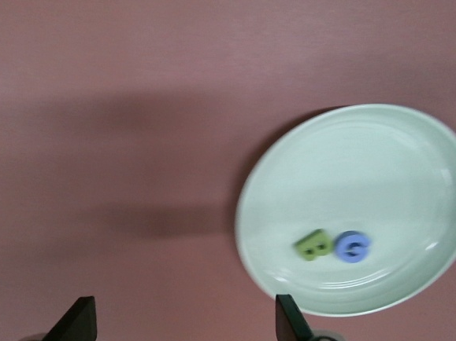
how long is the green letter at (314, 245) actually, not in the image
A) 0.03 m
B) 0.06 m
A

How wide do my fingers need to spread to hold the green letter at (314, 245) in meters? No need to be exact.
0.02 m

